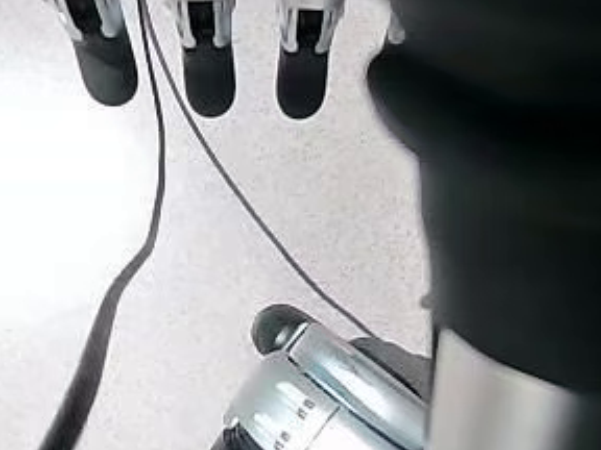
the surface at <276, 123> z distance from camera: 70.0 centimetres
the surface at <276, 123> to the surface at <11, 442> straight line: 43.5 centimetres
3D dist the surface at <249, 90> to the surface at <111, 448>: 40.9 centimetres
